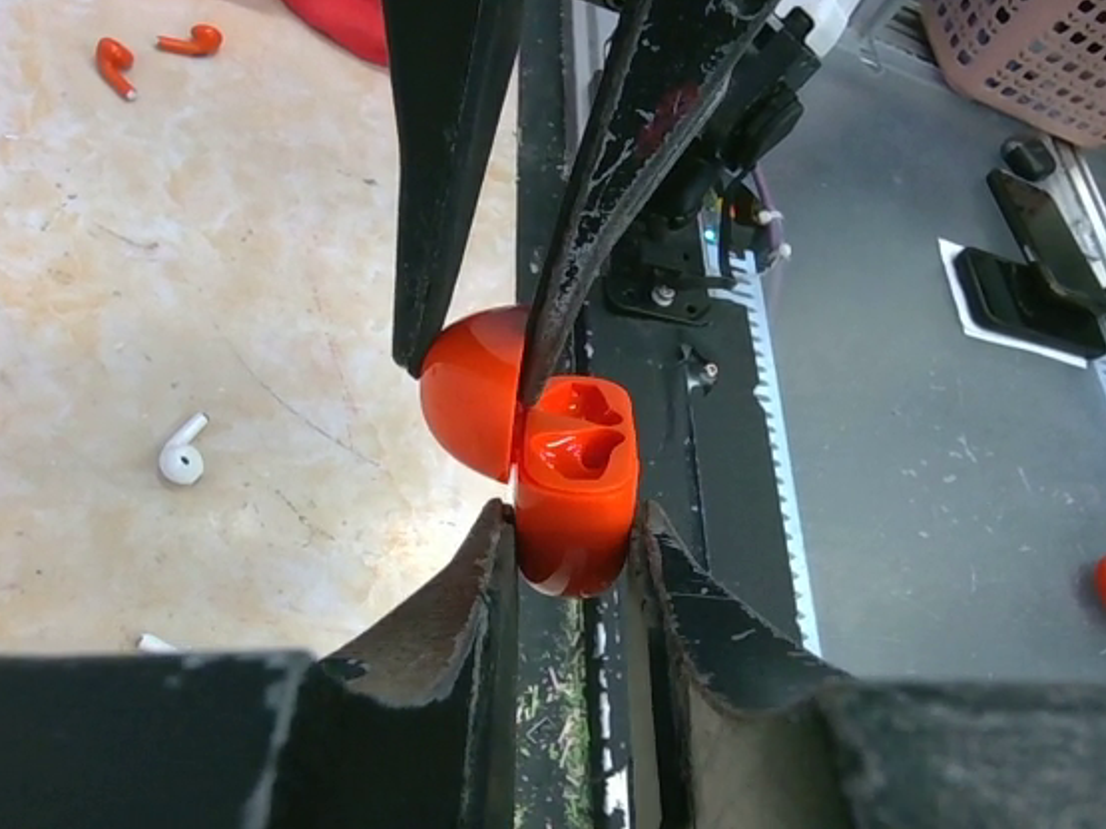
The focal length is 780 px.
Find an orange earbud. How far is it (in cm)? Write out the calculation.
Location: (114, 60)
Edge pixels: (113, 38), (116, 91)
Size in the image = √((116 − 113)² + (91 − 38)²) = 53 px
True size ≈ 2.7 cm
Distance from the camera = focal length × true size / size in the image = 780 × 2.7 / 53 = 39.7 cm
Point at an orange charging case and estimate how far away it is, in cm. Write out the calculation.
Location: (570, 451)
Edge pixels: (467, 317), (624, 561)
Size in the image = √((624 − 467)² + (561 − 317)²) = 290 px
True size ≈ 4.9 cm
Distance from the camera = focal length × true size / size in the image = 780 × 4.9 / 290 = 13.2 cm
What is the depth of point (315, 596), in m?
0.321
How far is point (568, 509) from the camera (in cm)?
12.2
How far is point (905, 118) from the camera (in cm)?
69.3
